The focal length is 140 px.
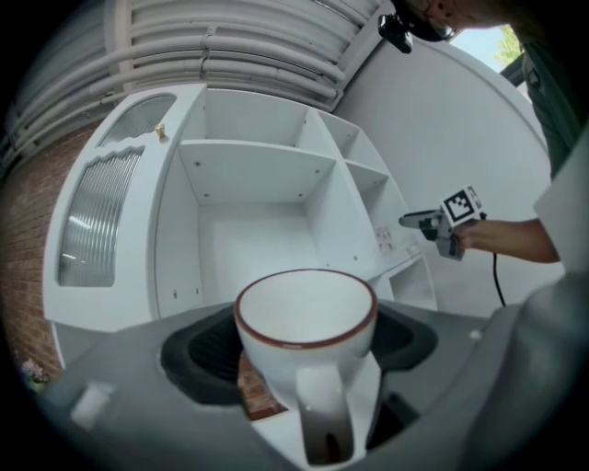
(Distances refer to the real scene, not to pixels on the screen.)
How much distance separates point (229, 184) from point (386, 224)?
599mm

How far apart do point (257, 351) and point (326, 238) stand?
0.41 m

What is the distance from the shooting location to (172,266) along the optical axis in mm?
180

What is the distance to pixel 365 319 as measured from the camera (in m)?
0.07

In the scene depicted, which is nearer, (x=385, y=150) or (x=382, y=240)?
(x=382, y=240)

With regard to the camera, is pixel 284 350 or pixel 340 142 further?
pixel 340 142

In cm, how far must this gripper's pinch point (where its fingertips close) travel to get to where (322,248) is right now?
37.7

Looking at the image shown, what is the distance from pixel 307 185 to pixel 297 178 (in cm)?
5.6

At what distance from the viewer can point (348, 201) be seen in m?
0.35

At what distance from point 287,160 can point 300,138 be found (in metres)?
0.30

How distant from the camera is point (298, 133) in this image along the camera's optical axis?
545 millimetres

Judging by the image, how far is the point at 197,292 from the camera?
0.929 ft

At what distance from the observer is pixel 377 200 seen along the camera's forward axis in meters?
0.56

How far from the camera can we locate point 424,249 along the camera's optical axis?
0.65 m

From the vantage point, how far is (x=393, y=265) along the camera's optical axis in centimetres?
31.2

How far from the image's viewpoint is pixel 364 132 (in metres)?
0.90

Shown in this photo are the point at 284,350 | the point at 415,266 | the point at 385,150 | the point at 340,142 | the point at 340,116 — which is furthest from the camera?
the point at 340,116

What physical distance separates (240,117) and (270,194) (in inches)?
13.61

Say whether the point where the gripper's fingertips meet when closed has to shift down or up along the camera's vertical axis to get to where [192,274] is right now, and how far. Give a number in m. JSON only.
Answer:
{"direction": "down", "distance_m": 0.046}

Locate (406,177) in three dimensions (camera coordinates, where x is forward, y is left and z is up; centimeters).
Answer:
(70.1, -64.3, 34.3)

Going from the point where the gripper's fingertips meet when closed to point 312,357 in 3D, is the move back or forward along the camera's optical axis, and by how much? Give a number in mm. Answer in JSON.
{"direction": "back", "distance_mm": 55}

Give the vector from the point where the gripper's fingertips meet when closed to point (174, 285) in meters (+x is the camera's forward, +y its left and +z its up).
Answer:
(0.063, 0.214, -0.033)

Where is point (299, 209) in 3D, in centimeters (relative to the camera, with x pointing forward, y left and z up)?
(55.5, 0.6, 9.6)

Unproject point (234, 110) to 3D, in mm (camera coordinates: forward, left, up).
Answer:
(392, 250, 458)

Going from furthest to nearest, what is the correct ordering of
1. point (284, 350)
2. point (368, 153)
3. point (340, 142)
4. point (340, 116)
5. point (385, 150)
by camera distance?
1. point (340, 116)
2. point (385, 150)
3. point (340, 142)
4. point (368, 153)
5. point (284, 350)

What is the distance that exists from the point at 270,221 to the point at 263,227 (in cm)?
3.5

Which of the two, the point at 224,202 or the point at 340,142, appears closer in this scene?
the point at 224,202
